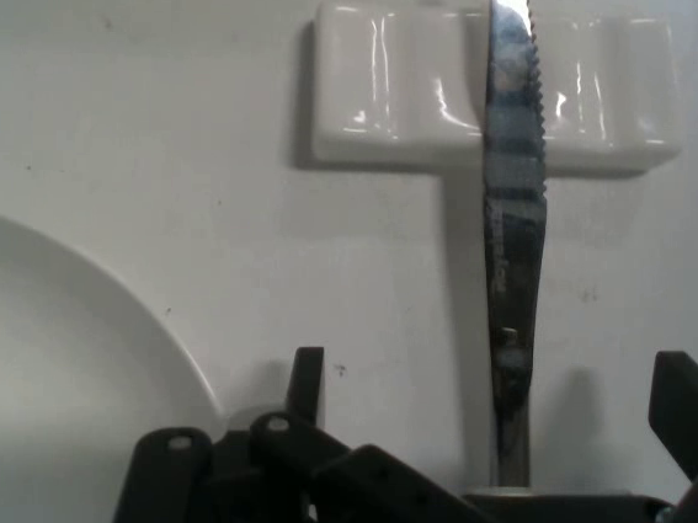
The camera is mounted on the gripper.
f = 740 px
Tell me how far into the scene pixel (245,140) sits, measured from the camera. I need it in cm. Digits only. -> 21.6
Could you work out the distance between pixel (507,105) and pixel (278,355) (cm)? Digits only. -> 9.5
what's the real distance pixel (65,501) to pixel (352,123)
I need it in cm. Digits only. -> 12.4
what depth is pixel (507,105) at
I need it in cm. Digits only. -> 20.5
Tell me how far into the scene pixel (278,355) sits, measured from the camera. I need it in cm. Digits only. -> 21.1
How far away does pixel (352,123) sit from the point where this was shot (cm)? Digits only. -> 20.3
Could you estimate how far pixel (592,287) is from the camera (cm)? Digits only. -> 22.3
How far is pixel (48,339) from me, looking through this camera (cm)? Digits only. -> 19.6
